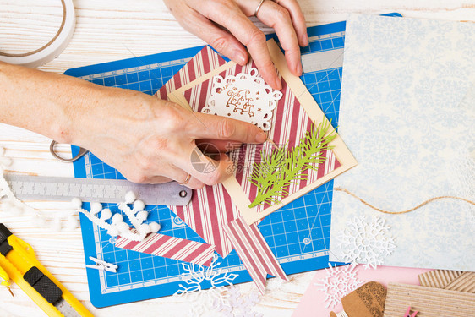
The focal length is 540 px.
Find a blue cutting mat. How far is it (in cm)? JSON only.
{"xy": [278, 227], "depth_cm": 48.5}
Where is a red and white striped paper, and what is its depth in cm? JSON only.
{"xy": [208, 197], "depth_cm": 48.9}
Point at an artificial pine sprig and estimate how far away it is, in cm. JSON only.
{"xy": [290, 164], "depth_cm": 48.2}
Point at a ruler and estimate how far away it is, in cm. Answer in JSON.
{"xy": [96, 189], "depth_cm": 49.1}
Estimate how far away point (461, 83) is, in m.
0.489
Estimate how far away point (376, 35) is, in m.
0.496
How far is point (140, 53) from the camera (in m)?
0.502
